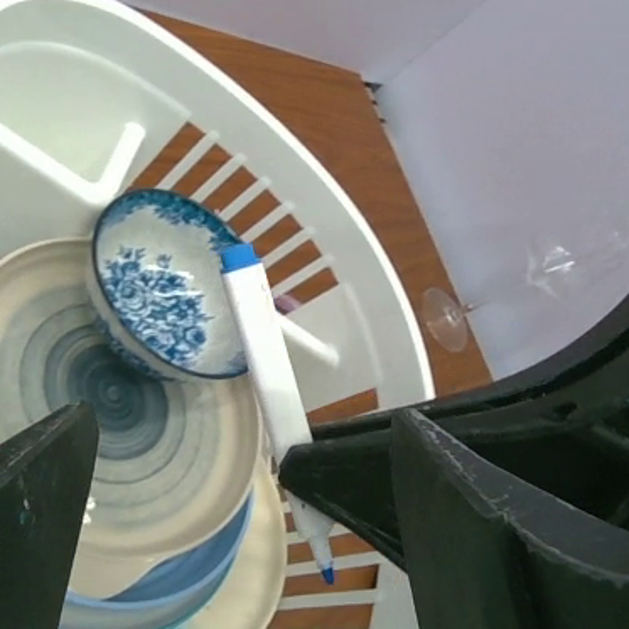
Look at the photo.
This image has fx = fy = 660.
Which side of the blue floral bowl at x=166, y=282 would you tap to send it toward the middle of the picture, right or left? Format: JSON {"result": "left"}
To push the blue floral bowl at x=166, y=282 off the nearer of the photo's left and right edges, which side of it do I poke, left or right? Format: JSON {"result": "right"}
